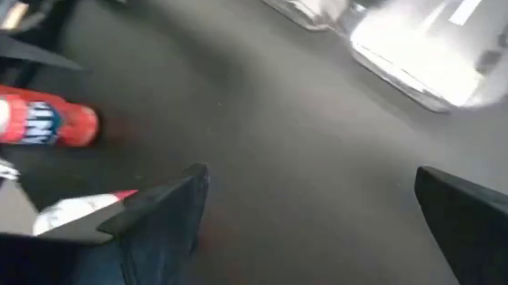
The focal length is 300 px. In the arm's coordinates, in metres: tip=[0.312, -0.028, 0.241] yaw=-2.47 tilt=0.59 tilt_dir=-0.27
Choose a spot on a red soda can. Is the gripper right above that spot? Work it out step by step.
Red soda can: pixel (34, 120)
Spot straight below the gripper: (374, 160)
Offset right in the picture ≈ -0.412 m
Offset up in the picture ≈ 0.052 m
Picture right, in the arm's axes = (cos(yaw), sin(yaw)) = (cos(-2.47), sin(-2.47)) = (-0.783, -0.622)
Picture up, in the arm's axes = (-sin(yaw), cos(yaw)) = (0.622, -0.783)
Move = offset right × picture right + offset up × picture up = -0.412 × (-0.783, -0.622) + 0.052 × (0.622, -0.783) = (0.355, 0.216) m
New position = tip + move = (0.312, -0.028) + (0.355, 0.216) = (0.667, 0.188) m
Length of the move = √(0.355² + 0.216²) = 0.416 m
Lined up (within 0.02 m)? 0.416 ≥ 0.02, so no
